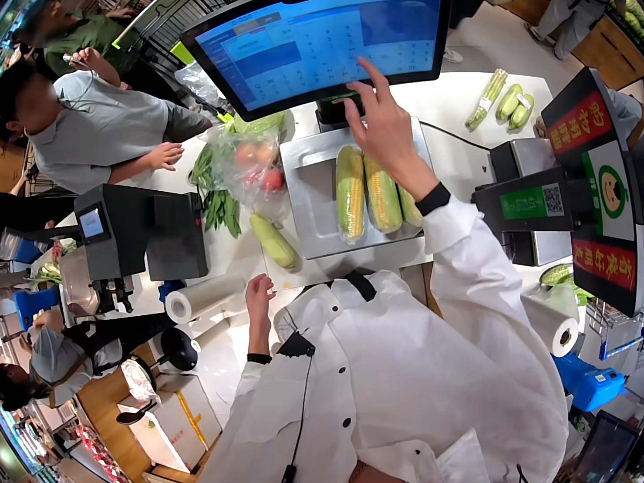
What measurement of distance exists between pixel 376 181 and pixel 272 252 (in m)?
0.354

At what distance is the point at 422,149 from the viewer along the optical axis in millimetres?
586

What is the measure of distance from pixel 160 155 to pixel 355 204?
0.746 m

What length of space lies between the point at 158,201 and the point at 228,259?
0.306m

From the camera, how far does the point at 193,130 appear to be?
1066 millimetres

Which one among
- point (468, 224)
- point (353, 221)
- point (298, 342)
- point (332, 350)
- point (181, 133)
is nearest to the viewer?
point (468, 224)

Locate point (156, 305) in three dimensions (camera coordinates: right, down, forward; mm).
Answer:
(-659, 244, 892)

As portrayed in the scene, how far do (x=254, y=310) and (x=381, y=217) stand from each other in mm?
341

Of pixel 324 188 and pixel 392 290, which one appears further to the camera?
pixel 324 188

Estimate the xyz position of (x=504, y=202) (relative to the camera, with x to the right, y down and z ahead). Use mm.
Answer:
(442, -99, 534)

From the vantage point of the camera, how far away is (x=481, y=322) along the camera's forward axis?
1.004 ft

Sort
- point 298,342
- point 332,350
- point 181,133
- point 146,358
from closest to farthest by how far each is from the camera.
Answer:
point 332,350 → point 298,342 → point 181,133 → point 146,358

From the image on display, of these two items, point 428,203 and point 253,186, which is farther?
point 253,186

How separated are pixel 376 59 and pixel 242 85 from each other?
0.225 metres

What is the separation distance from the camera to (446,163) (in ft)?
2.380

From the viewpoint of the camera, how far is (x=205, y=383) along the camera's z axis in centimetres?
170.6

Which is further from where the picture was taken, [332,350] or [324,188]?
[324,188]

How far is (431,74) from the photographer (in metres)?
0.396

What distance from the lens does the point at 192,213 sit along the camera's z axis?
2.551 feet

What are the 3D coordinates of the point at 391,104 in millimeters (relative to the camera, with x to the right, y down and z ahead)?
(93, -186, 319)

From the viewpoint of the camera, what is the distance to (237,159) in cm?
71.4

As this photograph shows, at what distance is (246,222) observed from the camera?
2.679ft

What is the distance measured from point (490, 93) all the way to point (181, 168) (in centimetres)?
109.8
